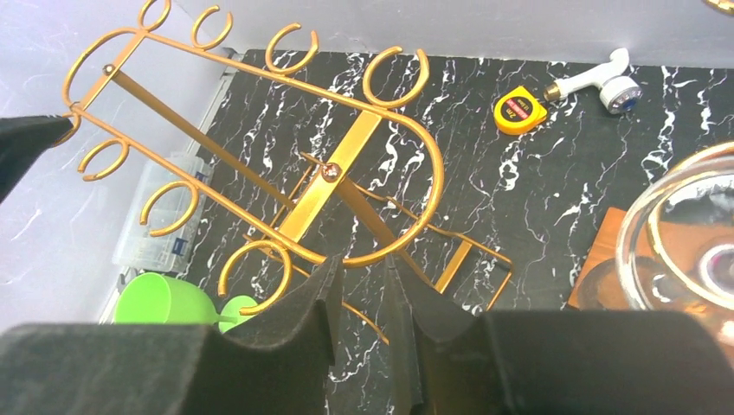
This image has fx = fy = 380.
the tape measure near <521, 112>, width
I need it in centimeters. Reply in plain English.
Best guess: 5.9 centimeters.
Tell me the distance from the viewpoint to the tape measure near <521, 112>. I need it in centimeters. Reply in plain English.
48.7 centimeters or so.
